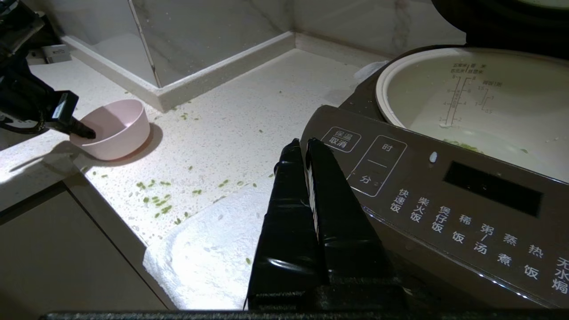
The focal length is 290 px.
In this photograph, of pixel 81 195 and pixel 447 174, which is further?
pixel 81 195

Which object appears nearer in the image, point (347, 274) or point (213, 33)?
point (347, 274)

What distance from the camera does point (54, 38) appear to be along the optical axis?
758 millimetres

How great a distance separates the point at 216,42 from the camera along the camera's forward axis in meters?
0.609

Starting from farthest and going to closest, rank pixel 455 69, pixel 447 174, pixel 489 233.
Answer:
pixel 455 69 > pixel 447 174 > pixel 489 233

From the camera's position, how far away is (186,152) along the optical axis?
0.483 metres

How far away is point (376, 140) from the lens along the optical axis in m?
0.182

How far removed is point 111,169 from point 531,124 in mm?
589

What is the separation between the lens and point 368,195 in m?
0.157

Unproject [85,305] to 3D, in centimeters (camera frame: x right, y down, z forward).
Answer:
(-47.7, 33.4, 68.4)

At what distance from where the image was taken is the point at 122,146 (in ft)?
1.529

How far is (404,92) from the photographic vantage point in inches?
13.40

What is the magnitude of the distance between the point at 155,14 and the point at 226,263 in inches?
17.01

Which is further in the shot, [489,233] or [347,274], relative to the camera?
[489,233]

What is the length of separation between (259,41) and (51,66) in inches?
21.29

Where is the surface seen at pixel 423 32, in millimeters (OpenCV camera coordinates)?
(275, -265, 576)

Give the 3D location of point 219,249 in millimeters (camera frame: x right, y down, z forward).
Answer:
(-80, 101, 345)

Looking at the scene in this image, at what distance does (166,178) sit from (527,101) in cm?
48.9

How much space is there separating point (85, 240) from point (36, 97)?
1.100ft

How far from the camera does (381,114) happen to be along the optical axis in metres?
0.261

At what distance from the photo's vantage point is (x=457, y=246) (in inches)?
5.24

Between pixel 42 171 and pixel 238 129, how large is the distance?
325mm

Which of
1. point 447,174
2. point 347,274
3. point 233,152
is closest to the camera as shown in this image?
point 347,274
